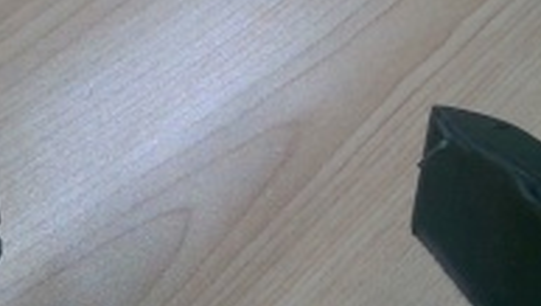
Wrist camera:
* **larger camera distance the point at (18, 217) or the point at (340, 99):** the point at (340, 99)
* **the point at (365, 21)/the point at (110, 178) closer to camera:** the point at (110, 178)
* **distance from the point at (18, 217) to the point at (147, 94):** 0.047 m
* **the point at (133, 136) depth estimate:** 0.156 m
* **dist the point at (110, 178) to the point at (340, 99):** 0.069 m
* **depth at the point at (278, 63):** 0.176 m
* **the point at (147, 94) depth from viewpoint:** 0.161 m
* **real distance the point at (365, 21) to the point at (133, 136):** 0.080 m
